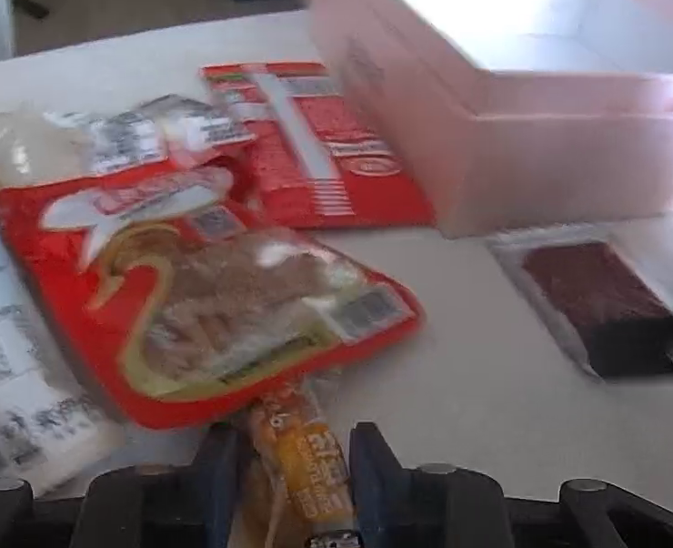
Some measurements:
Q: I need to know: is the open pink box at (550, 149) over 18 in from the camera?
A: No
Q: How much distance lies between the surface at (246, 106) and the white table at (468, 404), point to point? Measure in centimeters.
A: Roughly 16.9 cm
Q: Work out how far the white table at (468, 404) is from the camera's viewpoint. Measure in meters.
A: Roughly 0.192 m
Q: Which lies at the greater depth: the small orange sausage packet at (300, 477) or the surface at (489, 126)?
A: The surface at (489, 126)
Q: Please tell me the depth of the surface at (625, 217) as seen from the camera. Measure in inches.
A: Roughly 10.7 in
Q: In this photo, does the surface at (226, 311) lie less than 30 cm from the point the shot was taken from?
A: Yes
